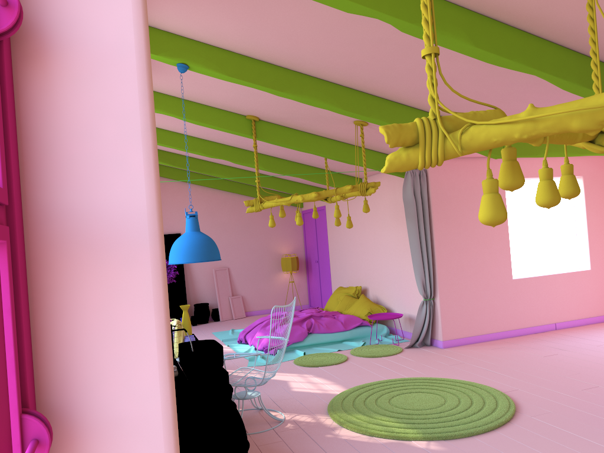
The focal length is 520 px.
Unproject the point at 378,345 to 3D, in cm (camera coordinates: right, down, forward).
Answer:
(123, 183, 842)

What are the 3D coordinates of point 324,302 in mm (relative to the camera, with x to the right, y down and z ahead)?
(551, 1692, 12688)

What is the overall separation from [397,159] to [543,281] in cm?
769

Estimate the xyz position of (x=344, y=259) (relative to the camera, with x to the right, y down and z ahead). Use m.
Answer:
(0.93, 0.58, 11.33)

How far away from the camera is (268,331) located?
9.07 metres

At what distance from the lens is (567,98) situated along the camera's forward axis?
5134mm

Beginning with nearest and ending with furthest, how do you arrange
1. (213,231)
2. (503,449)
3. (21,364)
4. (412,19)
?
(21,364), (412,19), (503,449), (213,231)

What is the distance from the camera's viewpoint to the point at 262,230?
13384 mm

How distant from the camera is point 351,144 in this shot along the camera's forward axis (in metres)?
8.00

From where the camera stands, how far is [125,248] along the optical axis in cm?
81

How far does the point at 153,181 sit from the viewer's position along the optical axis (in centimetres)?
83

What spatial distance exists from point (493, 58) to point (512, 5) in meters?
0.40

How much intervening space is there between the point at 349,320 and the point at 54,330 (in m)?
8.75

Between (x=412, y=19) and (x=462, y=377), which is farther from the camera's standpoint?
(x=462, y=377)

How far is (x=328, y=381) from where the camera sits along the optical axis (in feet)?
21.9

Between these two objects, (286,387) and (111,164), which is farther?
(286,387)

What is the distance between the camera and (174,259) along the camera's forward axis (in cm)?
505

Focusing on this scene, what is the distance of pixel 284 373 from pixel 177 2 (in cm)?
486

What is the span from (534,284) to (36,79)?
899cm

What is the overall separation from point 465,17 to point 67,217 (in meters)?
3.81

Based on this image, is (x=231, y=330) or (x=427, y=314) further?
(x=231, y=330)

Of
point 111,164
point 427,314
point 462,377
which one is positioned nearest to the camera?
point 111,164

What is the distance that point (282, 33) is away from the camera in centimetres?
479
